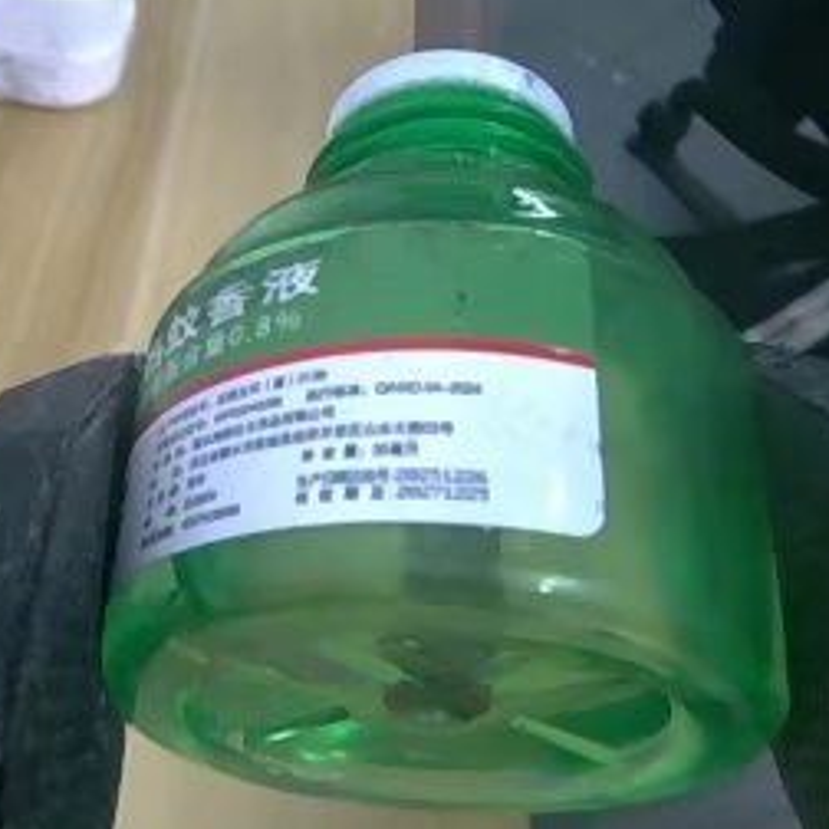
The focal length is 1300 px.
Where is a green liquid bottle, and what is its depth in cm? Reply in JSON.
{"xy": [445, 554], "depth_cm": 6.5}
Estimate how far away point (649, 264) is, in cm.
8.2
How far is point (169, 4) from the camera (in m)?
0.44
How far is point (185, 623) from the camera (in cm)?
7.0
